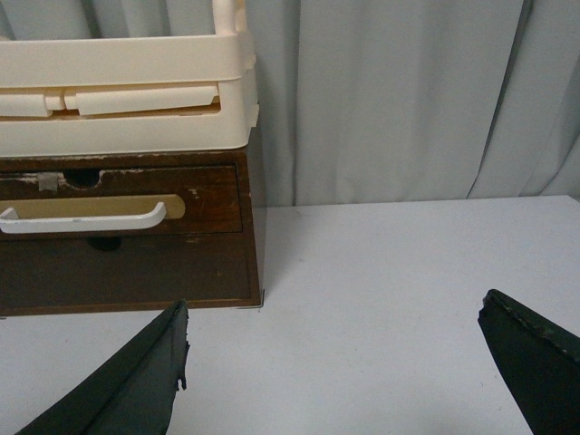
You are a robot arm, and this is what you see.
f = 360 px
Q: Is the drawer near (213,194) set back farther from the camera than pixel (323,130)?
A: No
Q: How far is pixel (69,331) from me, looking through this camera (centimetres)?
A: 44.0 centimetres
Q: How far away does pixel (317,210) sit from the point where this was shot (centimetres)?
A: 68.5 centimetres
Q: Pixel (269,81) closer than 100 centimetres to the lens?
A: Yes
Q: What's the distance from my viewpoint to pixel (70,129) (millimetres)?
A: 340 millimetres
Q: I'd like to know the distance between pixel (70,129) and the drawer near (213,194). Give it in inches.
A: 5.8 inches
